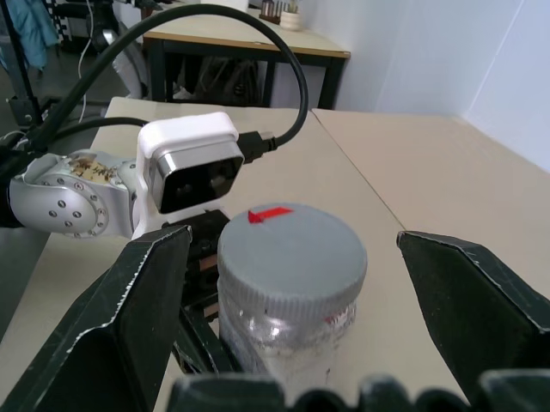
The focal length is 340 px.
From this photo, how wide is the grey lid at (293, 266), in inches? 1.8
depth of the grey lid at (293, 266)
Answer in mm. 103
